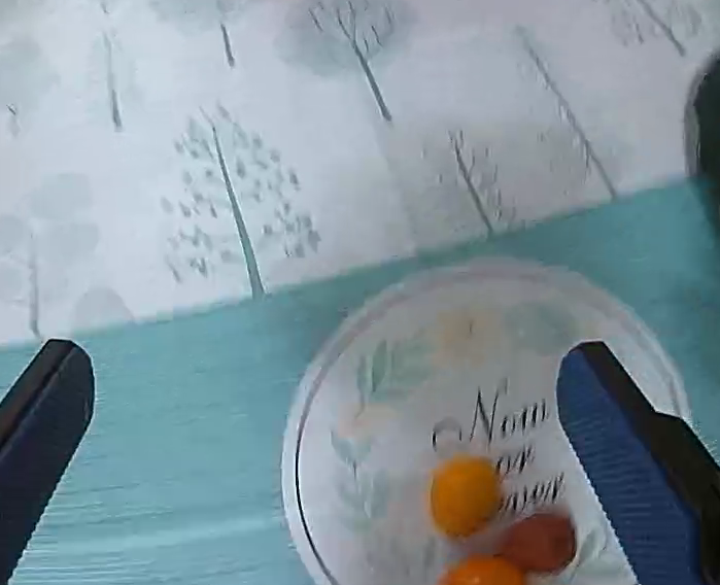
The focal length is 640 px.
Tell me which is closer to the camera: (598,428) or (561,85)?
(598,428)

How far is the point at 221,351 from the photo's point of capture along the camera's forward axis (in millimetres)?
313

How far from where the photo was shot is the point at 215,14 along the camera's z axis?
0.40m

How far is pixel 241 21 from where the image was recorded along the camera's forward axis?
400mm

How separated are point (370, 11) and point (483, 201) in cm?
16.3

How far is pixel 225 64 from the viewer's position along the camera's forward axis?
1.261 feet

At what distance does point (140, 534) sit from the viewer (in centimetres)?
27.8

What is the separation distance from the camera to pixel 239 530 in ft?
0.92

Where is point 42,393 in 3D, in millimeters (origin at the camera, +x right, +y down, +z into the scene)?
(-52, 19, 95)

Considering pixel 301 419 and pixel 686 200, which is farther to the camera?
pixel 686 200

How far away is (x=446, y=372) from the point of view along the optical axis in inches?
12.13

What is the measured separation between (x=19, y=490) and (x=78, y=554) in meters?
0.23

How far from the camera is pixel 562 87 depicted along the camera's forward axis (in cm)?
37.2

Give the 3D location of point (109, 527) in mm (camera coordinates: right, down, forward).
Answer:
(-118, 119, 278)

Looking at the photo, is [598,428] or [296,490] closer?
[598,428]

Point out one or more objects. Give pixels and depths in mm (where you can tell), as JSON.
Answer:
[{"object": "clear floral plate", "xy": [405, 387]}, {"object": "red fruit", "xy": [539, 541], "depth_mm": 252}]

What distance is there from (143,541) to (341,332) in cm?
14.3

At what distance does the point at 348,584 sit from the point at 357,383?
98 millimetres
